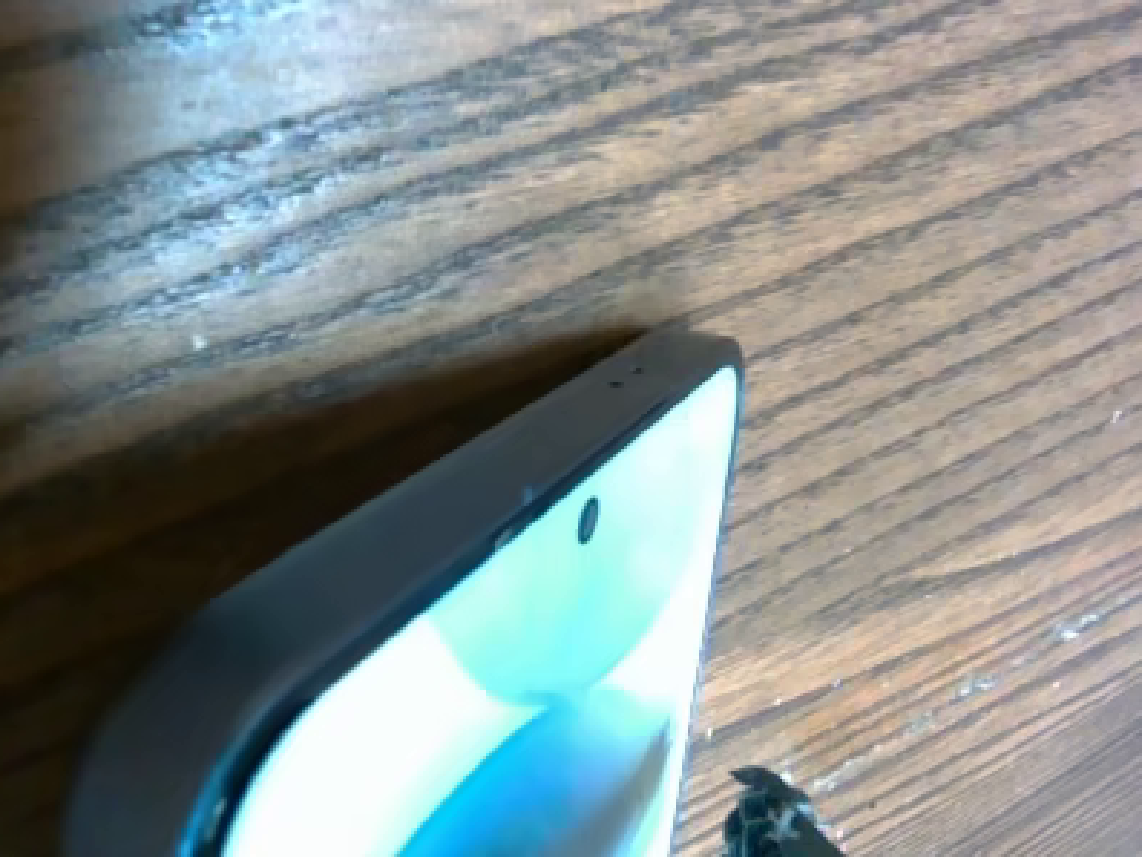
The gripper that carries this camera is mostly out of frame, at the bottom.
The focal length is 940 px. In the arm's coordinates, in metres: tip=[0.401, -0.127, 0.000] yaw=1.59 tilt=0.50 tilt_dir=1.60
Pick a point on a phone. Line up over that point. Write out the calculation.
Phone: at (375, 800)
Going straight down, the gripper lands at: (479, 850)
Error right in the picture ≈ -0.017 m
Error up in the picture ≈ 0.025 m
Picture right, in the arm's axes = (cos(yaw), sin(yaw)) = (cos(1.59), sin(1.59)) = (-0.019, 1.000)
Picture up, in the arm's axes = (-sin(yaw), cos(yaw)) = (-1.000, -0.019)
Move = error right · picture right + error up · picture up = -0.017 · (-0.019, 1.000) + 0.025 · (-1.000, -0.019) = (-0.025, -0.017) m
New position = tip + move = (0.401, -0.127) + (-0.025, -0.017) = (0.376, -0.144) m
Distance to move = √((-0.025)² + (-0.017)²) = 0.030 m
Lined up before moving (within 0.02 m)? 0.030 ≥ 0.02, so no
